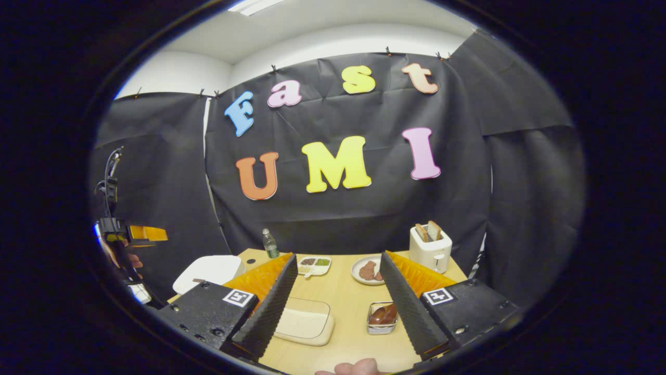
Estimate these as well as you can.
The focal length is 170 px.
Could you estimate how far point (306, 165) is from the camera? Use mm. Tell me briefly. The range from the camera to point (306, 165) is 927 mm.
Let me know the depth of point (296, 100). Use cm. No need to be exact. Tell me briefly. The distance from the camera to point (296, 100) is 89 cm.
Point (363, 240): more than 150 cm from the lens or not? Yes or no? no
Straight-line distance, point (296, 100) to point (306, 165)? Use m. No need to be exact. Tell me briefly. The segment joining point (296, 100) and point (306, 165) has a length of 0.49 m.
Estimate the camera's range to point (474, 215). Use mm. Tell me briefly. The z-distance from the camera to point (474, 215) is 732 mm.
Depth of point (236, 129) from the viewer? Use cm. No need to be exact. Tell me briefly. From where the picture was taken, point (236, 129) is about 93 cm away.
